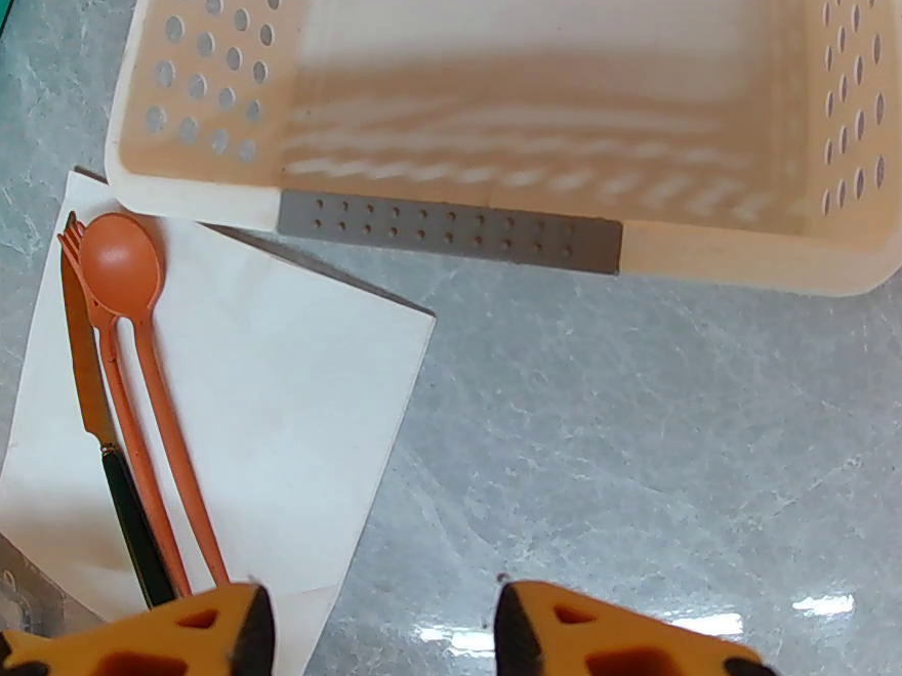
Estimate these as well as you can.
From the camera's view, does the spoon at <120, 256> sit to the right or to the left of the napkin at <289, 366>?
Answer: Left.
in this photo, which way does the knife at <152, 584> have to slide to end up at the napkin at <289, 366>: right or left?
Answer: Right.
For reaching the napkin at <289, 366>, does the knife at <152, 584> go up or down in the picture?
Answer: Up.
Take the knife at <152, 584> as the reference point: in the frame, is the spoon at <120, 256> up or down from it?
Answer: Up.
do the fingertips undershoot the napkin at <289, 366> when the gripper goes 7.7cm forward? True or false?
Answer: True.
